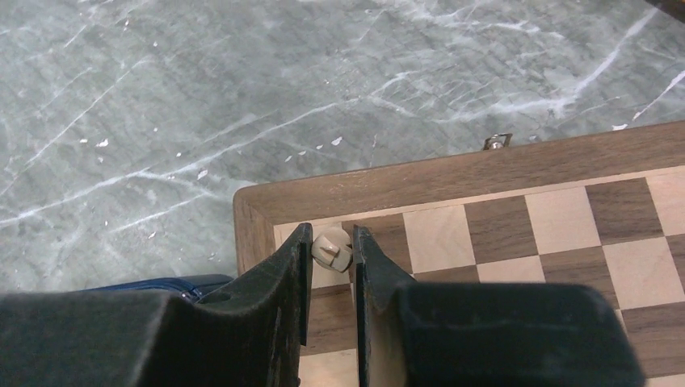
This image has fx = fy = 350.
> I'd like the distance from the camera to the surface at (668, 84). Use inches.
8.2 in
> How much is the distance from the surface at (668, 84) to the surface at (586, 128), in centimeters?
5.8 cm
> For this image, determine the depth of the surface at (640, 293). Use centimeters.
16.2 cm
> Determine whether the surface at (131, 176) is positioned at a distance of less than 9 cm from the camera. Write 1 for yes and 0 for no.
0
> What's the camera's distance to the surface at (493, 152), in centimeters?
17.9 cm
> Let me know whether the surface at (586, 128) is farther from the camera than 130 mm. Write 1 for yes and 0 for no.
1
